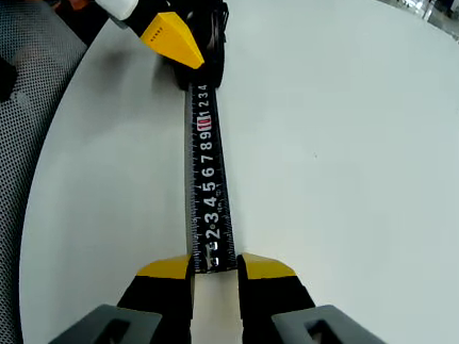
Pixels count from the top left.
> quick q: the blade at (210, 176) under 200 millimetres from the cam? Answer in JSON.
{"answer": true}
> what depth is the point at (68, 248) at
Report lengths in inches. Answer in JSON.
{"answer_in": 5.0}
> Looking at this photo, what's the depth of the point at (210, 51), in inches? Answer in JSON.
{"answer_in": 6.2}
